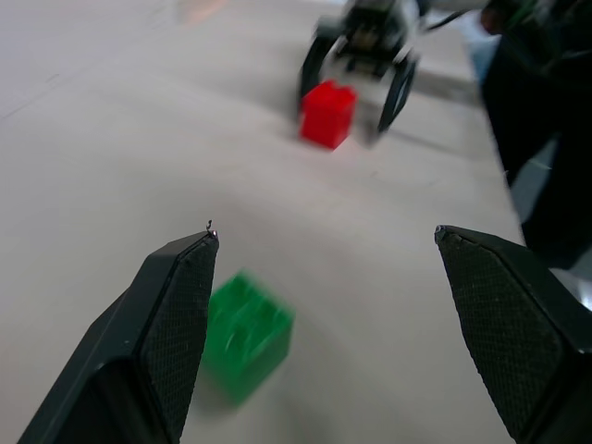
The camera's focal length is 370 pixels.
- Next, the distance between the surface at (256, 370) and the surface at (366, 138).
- Approximately 22.7cm
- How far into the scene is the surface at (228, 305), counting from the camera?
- Approximately 14.5cm
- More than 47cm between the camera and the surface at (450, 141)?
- No
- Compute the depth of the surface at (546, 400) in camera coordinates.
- Approximately 6.0cm
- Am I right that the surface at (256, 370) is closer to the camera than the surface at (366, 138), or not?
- Yes
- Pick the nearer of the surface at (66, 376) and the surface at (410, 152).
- The surface at (66, 376)
